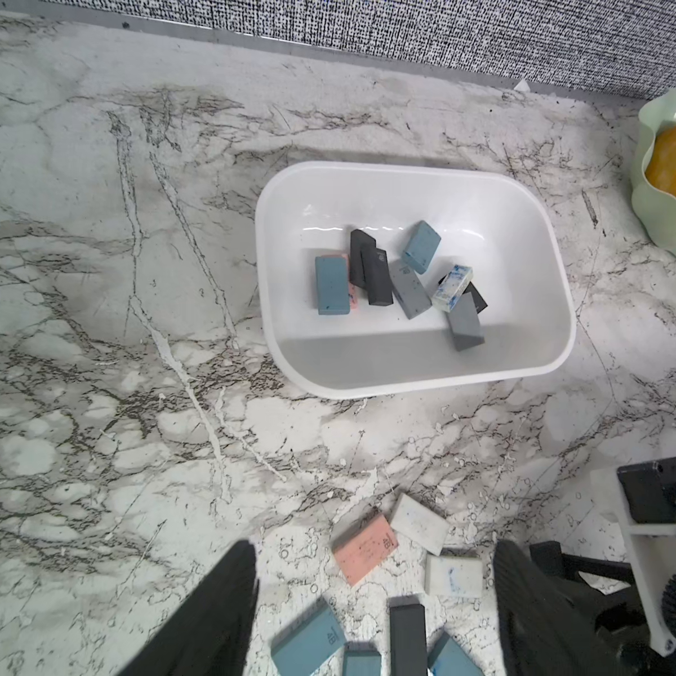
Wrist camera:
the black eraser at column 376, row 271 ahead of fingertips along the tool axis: 23.8 centimetres
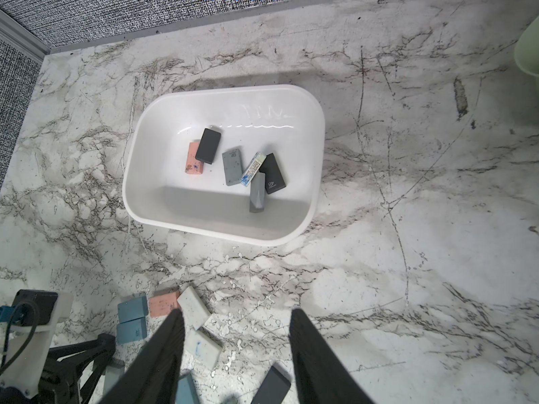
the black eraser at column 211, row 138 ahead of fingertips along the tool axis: 26.1 centimetres
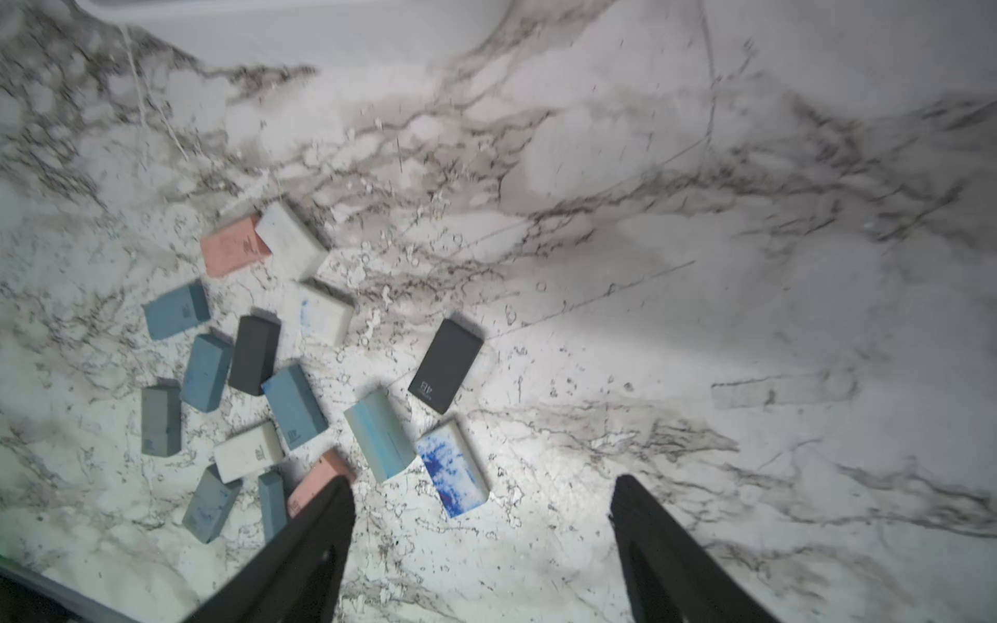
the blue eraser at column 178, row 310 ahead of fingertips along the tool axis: 14.8 centimetres
